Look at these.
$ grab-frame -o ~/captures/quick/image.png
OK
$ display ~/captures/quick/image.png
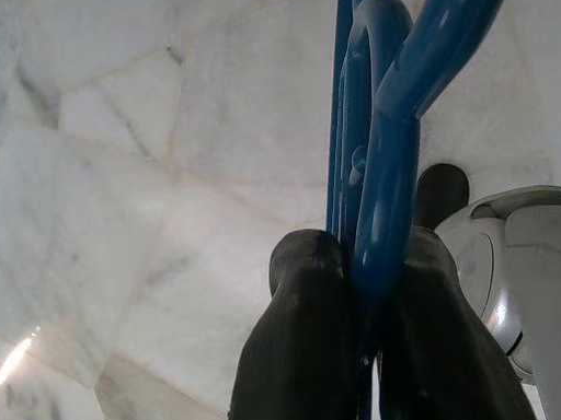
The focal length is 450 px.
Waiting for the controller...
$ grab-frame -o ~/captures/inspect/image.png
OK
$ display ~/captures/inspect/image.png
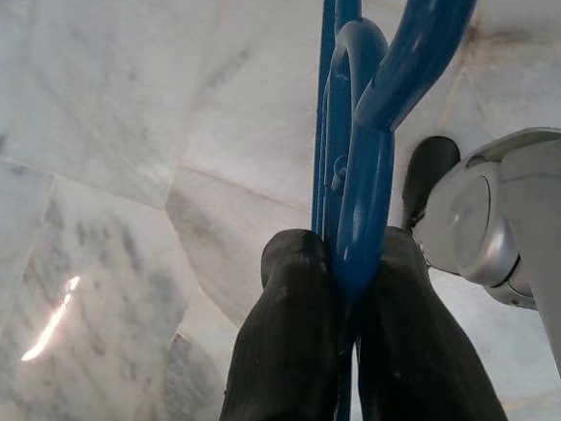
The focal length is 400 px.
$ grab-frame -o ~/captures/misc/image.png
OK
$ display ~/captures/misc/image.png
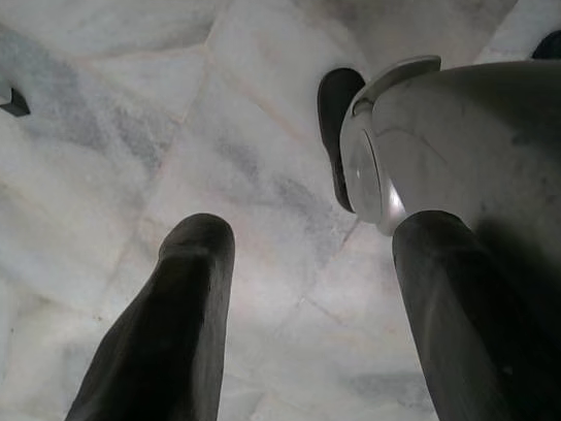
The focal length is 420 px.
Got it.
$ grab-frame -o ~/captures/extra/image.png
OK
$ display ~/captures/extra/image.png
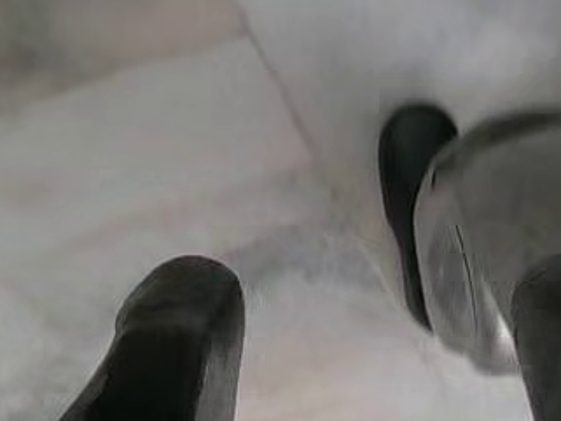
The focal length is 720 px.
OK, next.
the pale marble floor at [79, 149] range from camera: 61 centimetres
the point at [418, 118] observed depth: 55 centimetres
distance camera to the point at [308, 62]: 58 centimetres
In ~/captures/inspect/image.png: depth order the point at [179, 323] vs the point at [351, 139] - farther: The point at [179, 323]
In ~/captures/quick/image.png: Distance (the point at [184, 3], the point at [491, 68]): 45 centimetres
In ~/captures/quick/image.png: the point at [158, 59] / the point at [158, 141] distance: 13 centimetres
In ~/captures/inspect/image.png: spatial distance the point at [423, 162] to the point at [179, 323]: 49 centimetres
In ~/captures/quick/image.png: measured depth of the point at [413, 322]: 6 centimetres
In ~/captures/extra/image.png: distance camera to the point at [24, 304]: 65 centimetres
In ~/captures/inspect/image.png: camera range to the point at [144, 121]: 67 centimetres
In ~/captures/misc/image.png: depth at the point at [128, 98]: 57 centimetres
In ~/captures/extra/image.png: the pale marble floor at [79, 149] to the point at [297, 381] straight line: 28 centimetres
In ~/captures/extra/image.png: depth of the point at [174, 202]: 62 centimetres
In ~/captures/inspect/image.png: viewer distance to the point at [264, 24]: 61 centimetres
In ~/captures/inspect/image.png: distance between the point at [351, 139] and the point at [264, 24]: 61 centimetres
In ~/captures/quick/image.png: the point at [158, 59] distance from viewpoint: 71 centimetres
